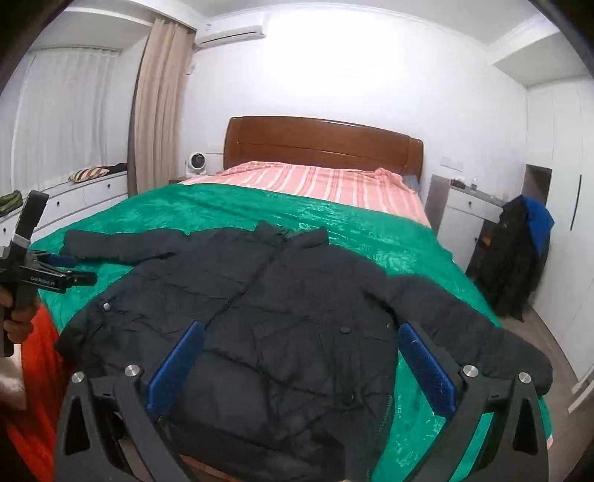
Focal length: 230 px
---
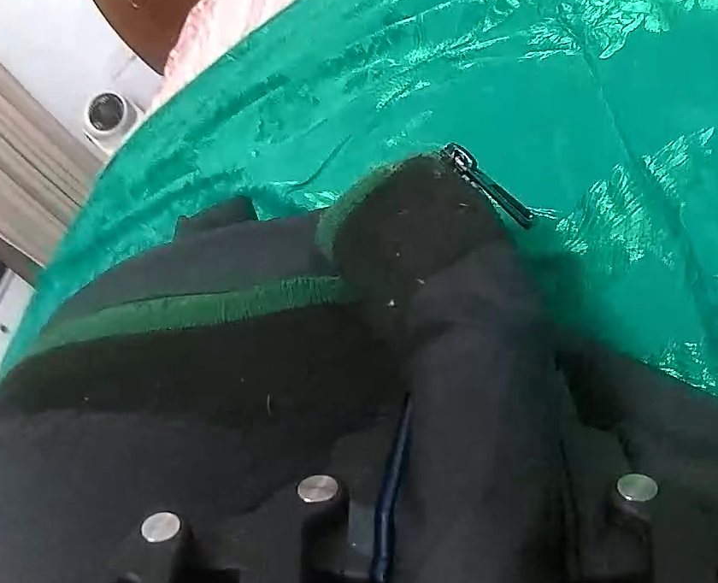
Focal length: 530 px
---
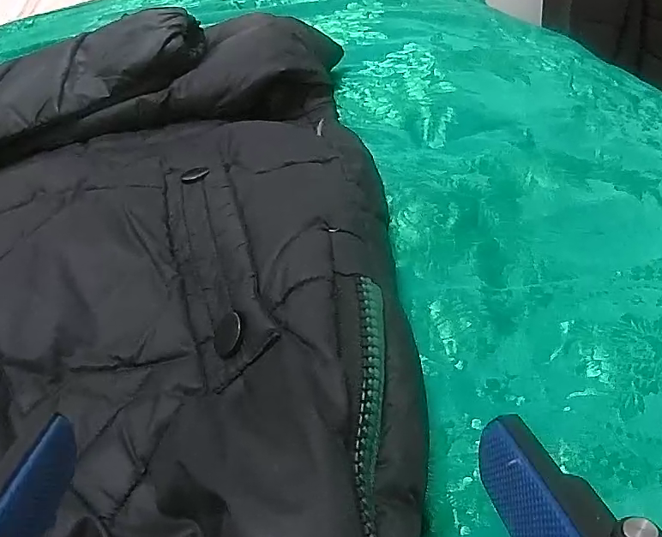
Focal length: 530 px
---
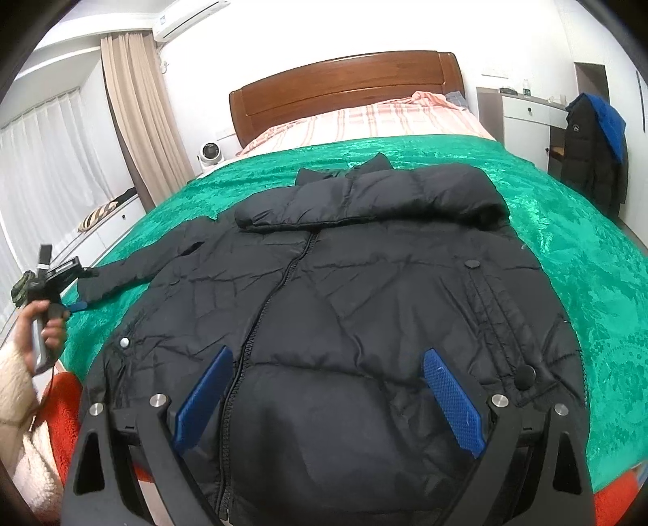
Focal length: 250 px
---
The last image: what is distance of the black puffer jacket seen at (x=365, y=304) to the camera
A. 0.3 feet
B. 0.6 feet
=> B
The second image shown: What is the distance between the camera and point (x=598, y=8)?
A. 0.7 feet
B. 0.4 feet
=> A
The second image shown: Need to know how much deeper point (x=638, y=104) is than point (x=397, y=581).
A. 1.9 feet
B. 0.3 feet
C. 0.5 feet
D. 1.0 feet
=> B
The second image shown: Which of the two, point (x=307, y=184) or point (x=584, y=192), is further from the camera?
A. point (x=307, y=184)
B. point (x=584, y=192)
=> A
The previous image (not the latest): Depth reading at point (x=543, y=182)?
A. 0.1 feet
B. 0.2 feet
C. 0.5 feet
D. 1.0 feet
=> D
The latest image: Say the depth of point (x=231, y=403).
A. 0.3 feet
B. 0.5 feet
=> B
